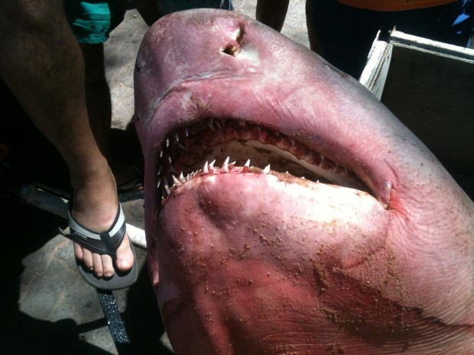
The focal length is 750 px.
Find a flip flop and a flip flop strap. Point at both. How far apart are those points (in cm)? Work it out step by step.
Flip flop: at (104, 248), depth ~ 135.3 cm
Flip flop strap: at (100, 238), depth ~ 134.6 cm
Difference in the image plane ~ 1.9 cm
Depth difference = 135.3 - 134.6 = 0.7 cm
Straight-line distance = sqrt(difference in the image plane**2 + depth difference**2) = sqrt(1.9**2 + 0.7**2) = 2.0 cm
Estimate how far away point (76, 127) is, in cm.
124.3
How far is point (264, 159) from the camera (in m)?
0.896
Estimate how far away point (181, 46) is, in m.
0.883
